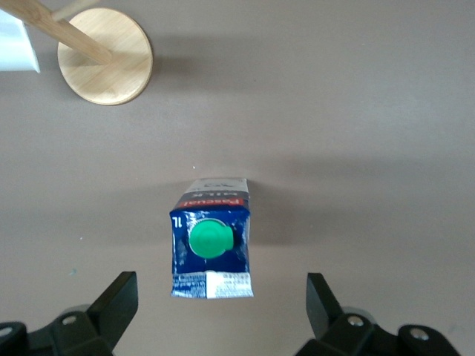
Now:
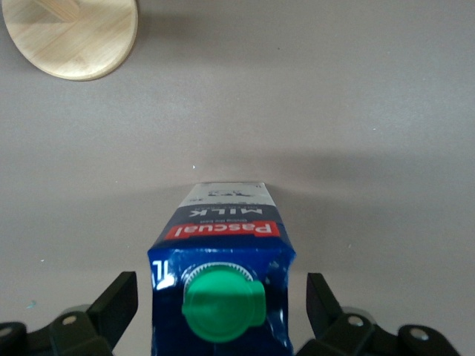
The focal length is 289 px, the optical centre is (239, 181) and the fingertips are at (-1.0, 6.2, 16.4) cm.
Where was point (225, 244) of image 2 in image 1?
[212, 209]
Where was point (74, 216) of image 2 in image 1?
[105, 205]
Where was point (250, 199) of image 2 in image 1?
[231, 188]
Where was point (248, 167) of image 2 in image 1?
[234, 167]
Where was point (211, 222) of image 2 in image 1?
[204, 199]
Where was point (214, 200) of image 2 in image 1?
[207, 189]
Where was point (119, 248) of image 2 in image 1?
[138, 229]
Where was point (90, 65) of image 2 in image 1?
[119, 94]
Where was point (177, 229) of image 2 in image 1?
[184, 202]
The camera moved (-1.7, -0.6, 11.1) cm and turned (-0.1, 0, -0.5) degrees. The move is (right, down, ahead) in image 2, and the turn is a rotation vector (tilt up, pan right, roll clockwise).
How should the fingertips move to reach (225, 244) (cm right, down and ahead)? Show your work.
In image 1: (212, 209)
Lens distortion: small
With the camera's turn undone = (212, 209) rotated by (0.1, 0, 0.5) degrees = (212, 208)
Disparity in y = 208 − 244 = -36 px
Pixels from centre = 208 − 181 = 27 px
Depth = (focal length × move down − pixels from centre × move ahead) ÷ disparity = (289 × (-0.6) − 27 × 11.1) ÷ (-36) = (-173.4 − 299.7) ÷ (-36) = -473.1 ÷ (-36) = 13.1 cm
Right of the camera = (x − centre x) × depth ÷ focal length = (225 − 239) × 13.1 ÷ 289 = -0.6 cm
Down from the camera = (y − centre y) × depth ÷ focal length = (244 − 181) × 13.1 ÷ 289 = 2.9 cm
Offset = (right, down, depth) − fingertips = (-0.6, 2.9, 13.1) − (-1.0, 6.2, 16.4) = (0.4, -3.3, -3.3) cm
Between the fingers? no
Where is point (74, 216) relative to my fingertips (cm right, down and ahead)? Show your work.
In image 1: (105, 205)
Lens distortion: small
With the camera's turn undone = (105, 205) rotated by (0.1, 0, 0.5) degrees = (105, 203)
Disparity in x = 105 − 74 = 31 px
Pixels from centre = 105 − 239 = -134 px
Depth = (focal length × move right − pixels from centre × move ahead) ÷ disparity = (289 × (-1.7) − (-134) × 11.1) ÷ 31 = (-491.3 − (-1487.4)) ÷ 31 = 996.1 ÷ 31 = 32.1 cm
Right of the camera ≈ -18.5 cm
Down from the camera ≈ 4.0 cm
Offset = (right, down, depth) − fingertips = (-18.5, 4.0, 32.1) − (-1.0, 6.2, 16.4) = (-17.5, -2.2, 15.7) cm
Between the fingers? no
